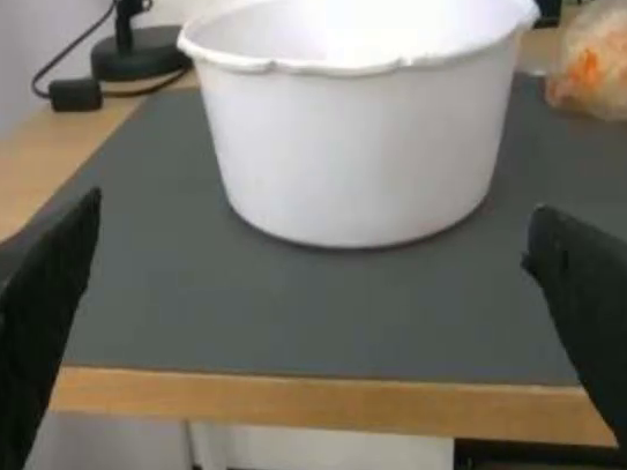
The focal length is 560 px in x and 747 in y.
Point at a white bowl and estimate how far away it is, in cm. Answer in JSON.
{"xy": [357, 91], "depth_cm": 27.9}
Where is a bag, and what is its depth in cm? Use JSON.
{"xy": [626, 59], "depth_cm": 42.2}
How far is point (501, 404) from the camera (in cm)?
24.5
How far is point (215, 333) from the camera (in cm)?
29.1
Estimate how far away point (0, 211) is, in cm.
42.7
